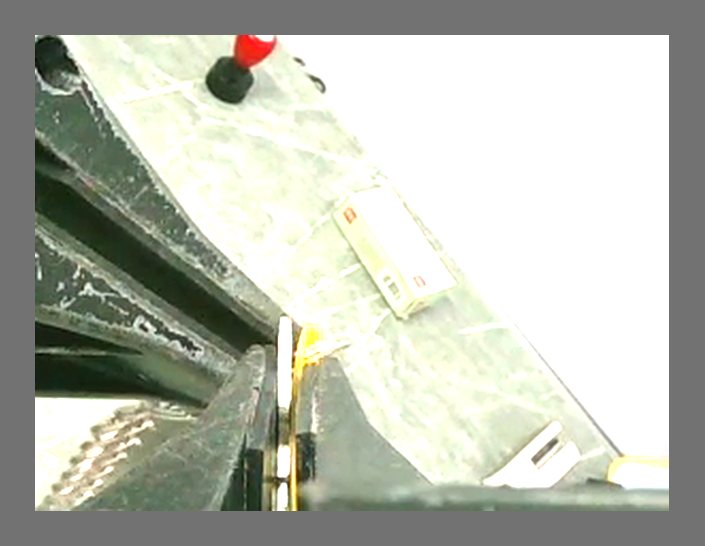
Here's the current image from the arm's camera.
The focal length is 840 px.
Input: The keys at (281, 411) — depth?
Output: I'd say 112 millimeters.
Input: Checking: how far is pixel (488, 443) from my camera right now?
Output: Looks like 720 millimeters.
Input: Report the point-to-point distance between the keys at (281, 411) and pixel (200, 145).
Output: About 632 millimeters.
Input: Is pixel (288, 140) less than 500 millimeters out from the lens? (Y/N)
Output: N.
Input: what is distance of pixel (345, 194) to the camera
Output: The depth is 788 millimeters.
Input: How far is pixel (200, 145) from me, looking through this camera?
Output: Depth: 719 millimeters.
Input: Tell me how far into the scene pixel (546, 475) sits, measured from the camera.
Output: Roughly 698 millimeters from the viewpoint.
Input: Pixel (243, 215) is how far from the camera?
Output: Somewhere near 703 millimeters.
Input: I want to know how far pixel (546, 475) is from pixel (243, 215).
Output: Approximately 331 millimeters.
